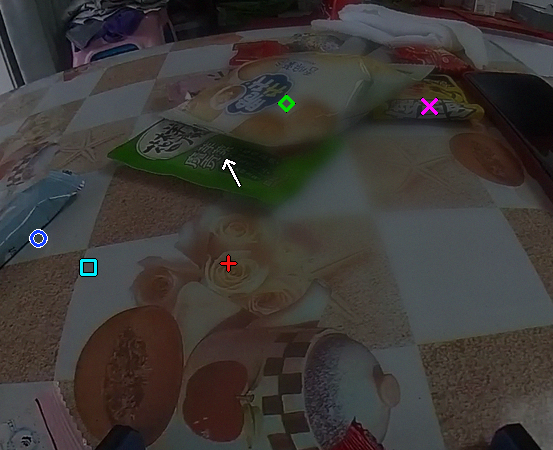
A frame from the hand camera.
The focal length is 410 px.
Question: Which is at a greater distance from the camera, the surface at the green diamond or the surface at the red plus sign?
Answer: The surface at the green diamond

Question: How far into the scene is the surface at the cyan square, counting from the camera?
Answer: 6in

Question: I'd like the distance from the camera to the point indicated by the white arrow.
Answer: 8in

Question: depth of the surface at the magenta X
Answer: 9in

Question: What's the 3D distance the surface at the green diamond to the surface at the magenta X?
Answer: 3in

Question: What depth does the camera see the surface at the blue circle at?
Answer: 7in

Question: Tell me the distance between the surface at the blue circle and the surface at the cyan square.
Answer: 2in

